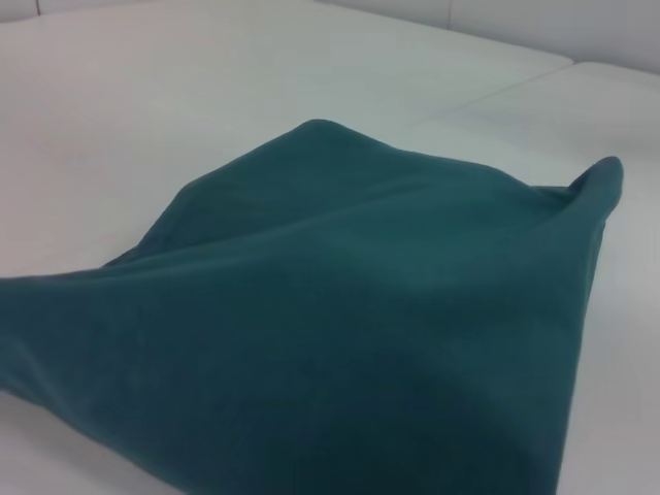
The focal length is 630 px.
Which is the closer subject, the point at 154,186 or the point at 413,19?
the point at 154,186

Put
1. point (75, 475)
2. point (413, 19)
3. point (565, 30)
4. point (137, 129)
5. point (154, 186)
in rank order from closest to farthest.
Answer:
point (75, 475)
point (154, 186)
point (137, 129)
point (565, 30)
point (413, 19)

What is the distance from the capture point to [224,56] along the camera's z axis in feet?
2.344

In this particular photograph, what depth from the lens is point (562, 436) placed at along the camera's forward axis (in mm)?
238

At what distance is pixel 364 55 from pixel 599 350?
0.536 m

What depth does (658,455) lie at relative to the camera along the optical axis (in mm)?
239

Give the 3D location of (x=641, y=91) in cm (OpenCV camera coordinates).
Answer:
(32.9, -16.6, 65.6)

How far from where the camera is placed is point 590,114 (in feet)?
1.914

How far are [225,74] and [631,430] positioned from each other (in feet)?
1.718

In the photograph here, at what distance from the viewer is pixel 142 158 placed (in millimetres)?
461

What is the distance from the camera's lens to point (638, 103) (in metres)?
0.617

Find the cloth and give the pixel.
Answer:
[340,330]

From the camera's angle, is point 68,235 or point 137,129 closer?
point 68,235

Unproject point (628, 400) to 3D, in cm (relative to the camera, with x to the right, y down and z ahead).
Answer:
(12.7, 6.2, 26.3)

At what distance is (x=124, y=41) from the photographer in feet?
2.449

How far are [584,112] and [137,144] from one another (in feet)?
1.315

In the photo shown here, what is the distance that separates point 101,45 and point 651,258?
622 mm

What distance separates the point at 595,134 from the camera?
21.26 inches
